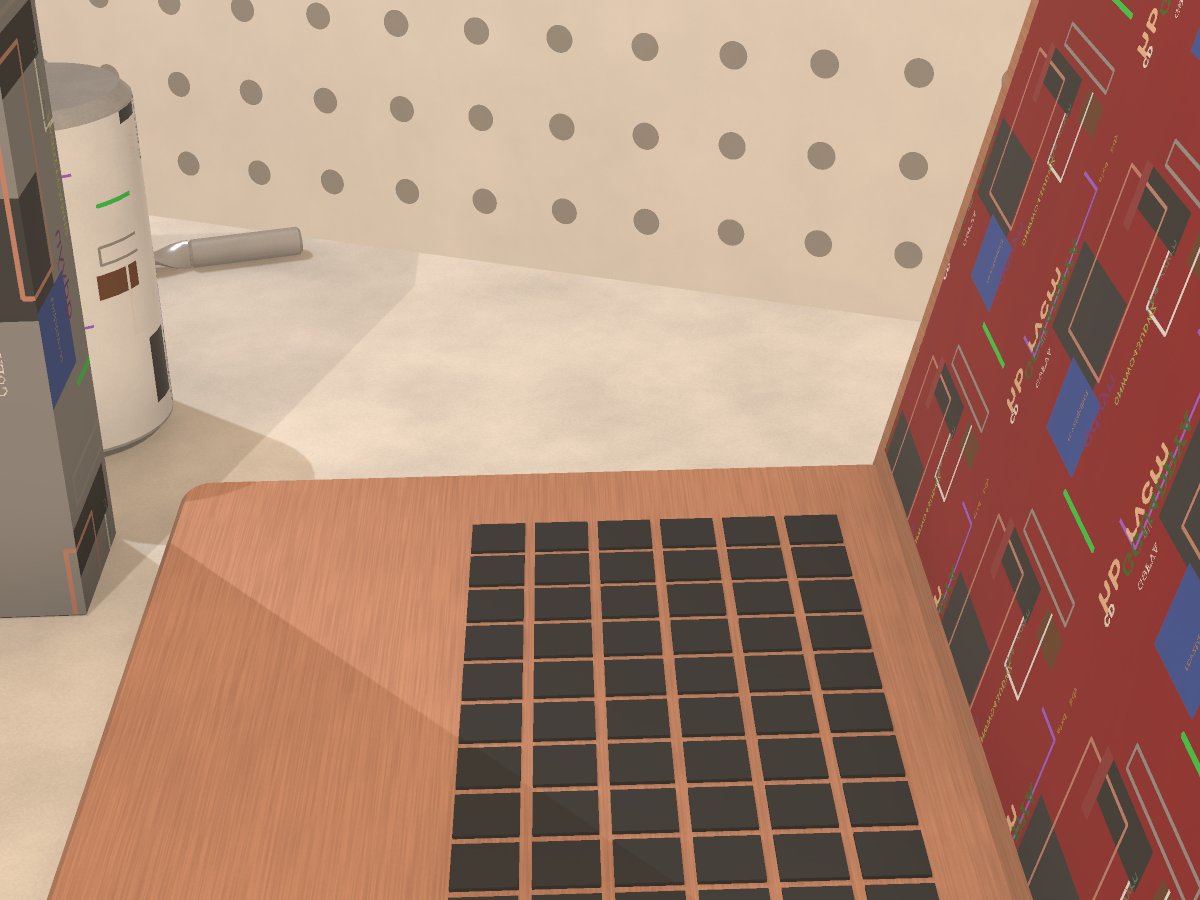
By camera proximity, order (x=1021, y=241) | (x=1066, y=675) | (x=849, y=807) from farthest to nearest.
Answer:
(x=1021, y=241), (x=849, y=807), (x=1066, y=675)

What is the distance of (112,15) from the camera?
1.167 meters

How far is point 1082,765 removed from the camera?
419mm

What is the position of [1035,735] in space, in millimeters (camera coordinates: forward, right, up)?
(449, 99, -65)

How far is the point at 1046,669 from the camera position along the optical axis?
0.450m

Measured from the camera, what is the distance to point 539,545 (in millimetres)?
587

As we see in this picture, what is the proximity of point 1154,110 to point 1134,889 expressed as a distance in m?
0.180

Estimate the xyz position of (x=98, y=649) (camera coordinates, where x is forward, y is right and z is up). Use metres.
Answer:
(0.565, -0.144, -0.057)

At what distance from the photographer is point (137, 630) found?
1.881 ft

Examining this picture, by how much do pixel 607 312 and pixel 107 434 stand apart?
20.7 cm

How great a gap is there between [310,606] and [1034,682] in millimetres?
211

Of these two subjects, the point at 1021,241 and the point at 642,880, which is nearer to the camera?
the point at 642,880

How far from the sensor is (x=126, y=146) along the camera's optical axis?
2.090 ft

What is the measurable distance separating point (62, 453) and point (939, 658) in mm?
251

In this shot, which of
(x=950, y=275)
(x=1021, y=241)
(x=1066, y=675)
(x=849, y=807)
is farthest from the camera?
(x=950, y=275)

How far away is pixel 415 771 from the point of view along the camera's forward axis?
49.1 centimetres

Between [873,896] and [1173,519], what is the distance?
4.43 inches

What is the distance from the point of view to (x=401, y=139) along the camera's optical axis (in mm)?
1129

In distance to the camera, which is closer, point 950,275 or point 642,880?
point 642,880

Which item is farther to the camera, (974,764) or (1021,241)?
(1021,241)

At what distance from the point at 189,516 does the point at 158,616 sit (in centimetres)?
5.8

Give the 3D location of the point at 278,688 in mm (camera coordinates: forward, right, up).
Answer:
(525, -86, -64)

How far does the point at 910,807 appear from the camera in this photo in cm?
47.3
